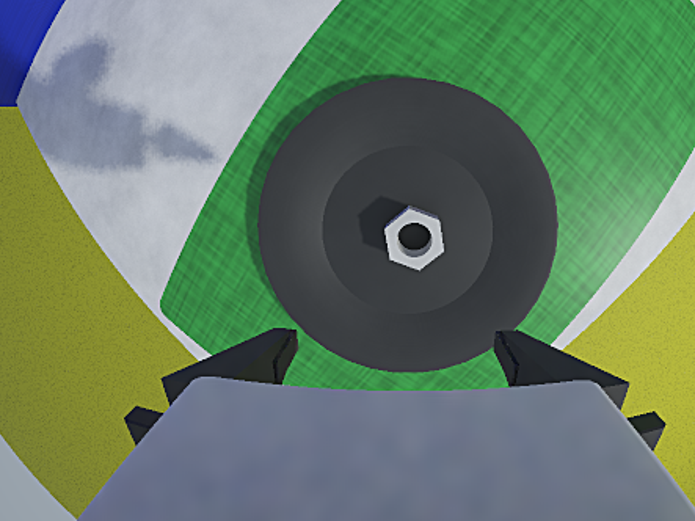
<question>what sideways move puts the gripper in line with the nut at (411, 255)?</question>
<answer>0.4 inches right.</answer>
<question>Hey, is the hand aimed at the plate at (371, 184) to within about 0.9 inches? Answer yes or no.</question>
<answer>No.</answer>
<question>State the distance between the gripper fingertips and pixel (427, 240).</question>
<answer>6.5 inches.</answer>
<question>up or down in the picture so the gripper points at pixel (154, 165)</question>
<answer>Up.</answer>
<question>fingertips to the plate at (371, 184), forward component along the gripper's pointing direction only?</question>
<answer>6.5 inches.</answer>
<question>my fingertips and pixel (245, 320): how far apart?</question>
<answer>9.3 inches.</answer>
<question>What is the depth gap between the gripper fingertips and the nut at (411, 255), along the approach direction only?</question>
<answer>5.9 inches.</answer>
